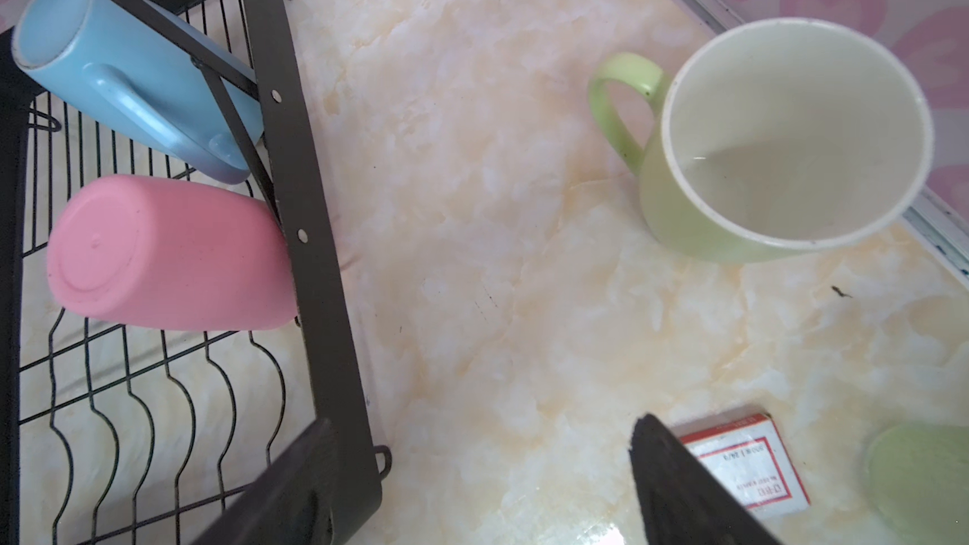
- If you packed items into a bag while scanning the picture left to right, would the light blue mug seen at (83, 45) go in after the pale yellow-green mug seen at (750, 139)?
Options: yes | no
- no
- Which side of the light blue mug seen at (83, 45) needs a block so the pale yellow-green mug seen at (750, 139) can't slide sideways into it, left or right, from the camera's view?
Options: right | left
- right
